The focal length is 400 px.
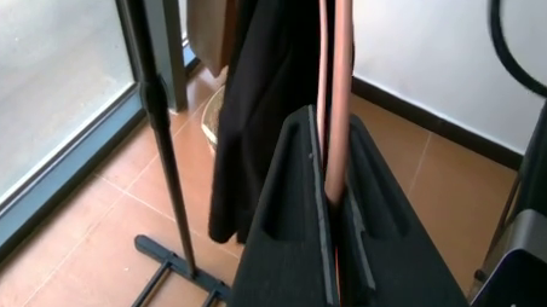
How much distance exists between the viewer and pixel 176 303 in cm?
110.8

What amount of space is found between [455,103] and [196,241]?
1.078 m

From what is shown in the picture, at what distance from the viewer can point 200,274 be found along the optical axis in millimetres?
1158

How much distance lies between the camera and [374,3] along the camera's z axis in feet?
4.447

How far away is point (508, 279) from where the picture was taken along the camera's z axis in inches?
14.24

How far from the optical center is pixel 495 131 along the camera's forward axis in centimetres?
148.3

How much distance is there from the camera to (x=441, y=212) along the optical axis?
138.8cm

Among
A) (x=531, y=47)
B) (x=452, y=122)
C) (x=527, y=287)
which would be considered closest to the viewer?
(x=527, y=287)

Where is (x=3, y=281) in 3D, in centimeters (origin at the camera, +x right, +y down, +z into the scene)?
(-72.5, 34.2, 110.3)

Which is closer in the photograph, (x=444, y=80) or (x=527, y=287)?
(x=527, y=287)

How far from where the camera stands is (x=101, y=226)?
1212 mm

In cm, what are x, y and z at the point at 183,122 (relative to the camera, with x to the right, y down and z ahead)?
(-34.0, -11.9, 151.5)

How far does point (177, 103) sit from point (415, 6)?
924 millimetres

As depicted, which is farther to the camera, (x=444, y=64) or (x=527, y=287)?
(x=444, y=64)

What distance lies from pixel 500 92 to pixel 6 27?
1471mm

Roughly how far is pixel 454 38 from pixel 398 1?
0.744ft

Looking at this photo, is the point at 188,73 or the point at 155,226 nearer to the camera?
the point at 155,226

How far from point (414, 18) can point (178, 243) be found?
1072 millimetres

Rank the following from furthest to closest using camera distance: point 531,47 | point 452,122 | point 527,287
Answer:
point 452,122 > point 531,47 > point 527,287

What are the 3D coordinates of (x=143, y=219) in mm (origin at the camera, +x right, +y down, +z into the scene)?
(-397, 201, 1239)

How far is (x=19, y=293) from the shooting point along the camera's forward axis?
1.088 m

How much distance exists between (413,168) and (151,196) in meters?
0.944

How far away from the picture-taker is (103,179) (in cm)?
130.3
